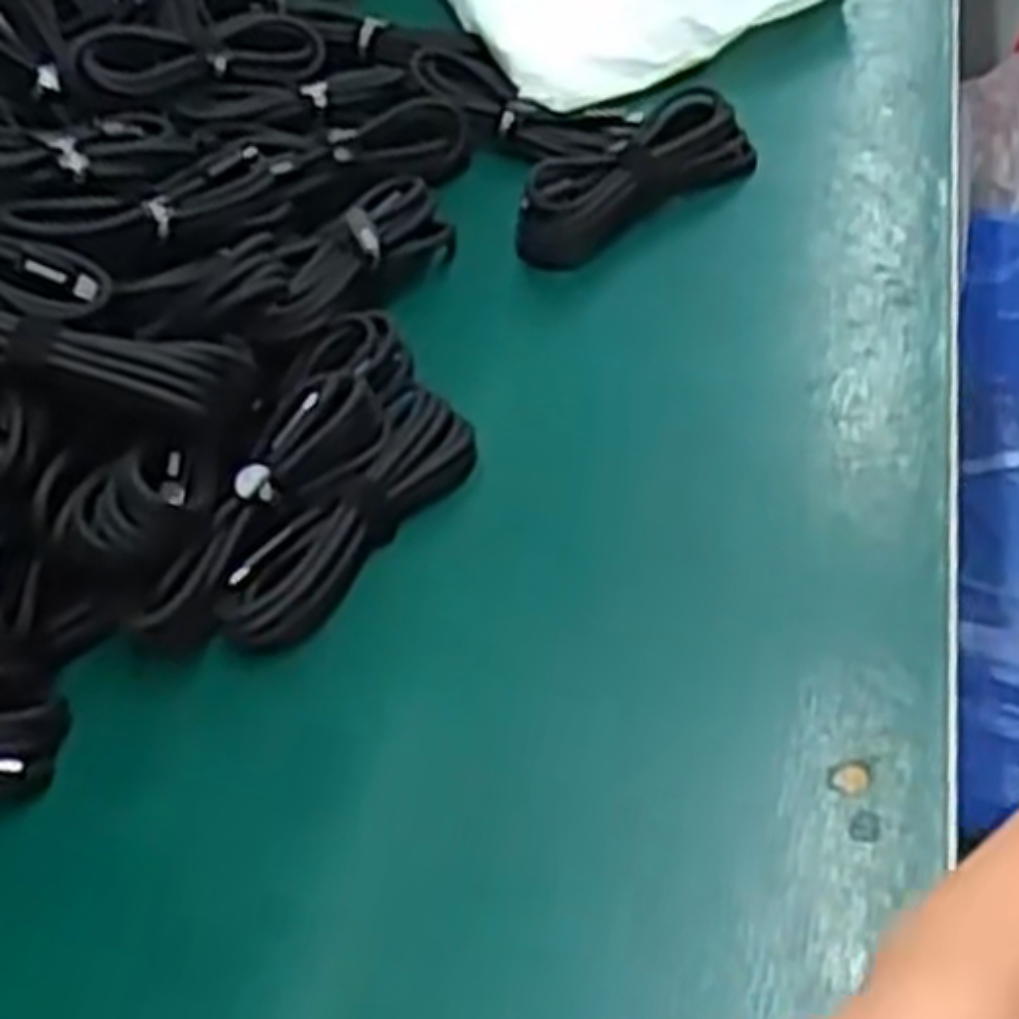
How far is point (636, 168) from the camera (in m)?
0.612
